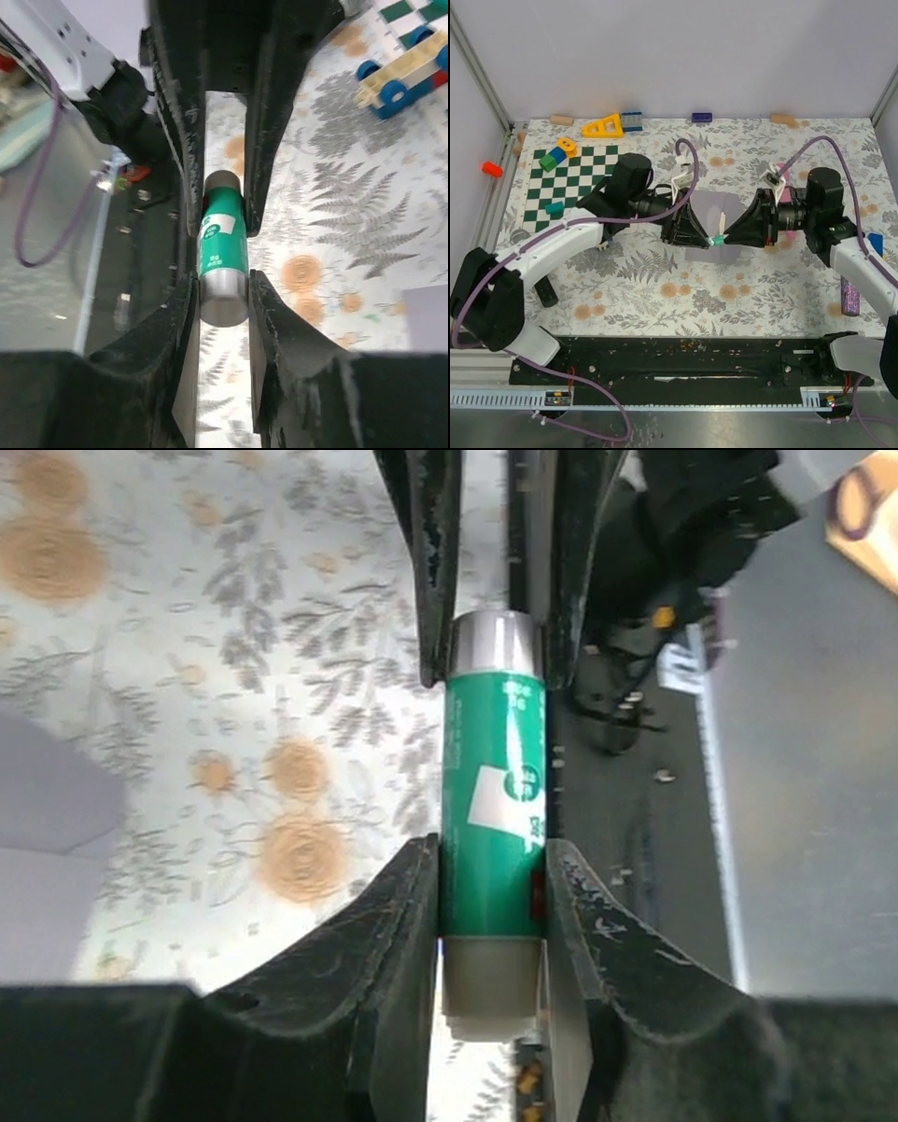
Q1. Say whether the green glue stick @ (492,791) is located less than 90mm from the camera that shot this.
A. Yes
B. No
A1. B

Q2. Pixel (838,629) — depth?
A. 633mm
B. 340mm
A2. A

Q3. Distance of pixel (54,967) from camera < 180mm?
A. No
B. Yes
A3. A

Q4. Identify whichever of pixel (489,656) and pixel (162,858) lies farther from the camera.
A. pixel (162,858)
B. pixel (489,656)
A4. A

Q5. Pixel (360,976) is how far from the camera?
A. 84mm
B. 45mm
A5. A

Q6. Tell me which of pixel (235,679) and pixel (894,950) is more distant from the lens.
A. pixel (235,679)
B. pixel (894,950)
A6. B

